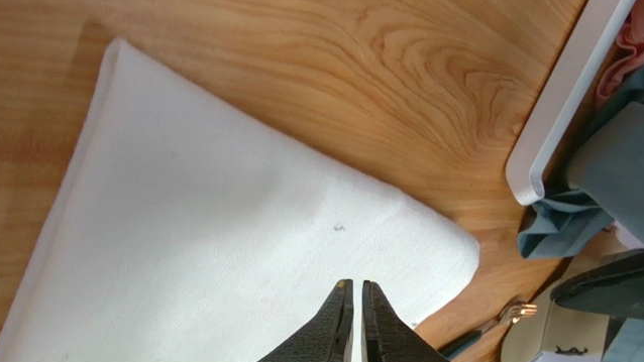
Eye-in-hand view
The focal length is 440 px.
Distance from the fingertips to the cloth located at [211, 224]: 2.3 inches.
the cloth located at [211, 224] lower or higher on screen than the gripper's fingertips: Higher.
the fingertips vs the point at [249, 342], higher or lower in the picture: Higher.
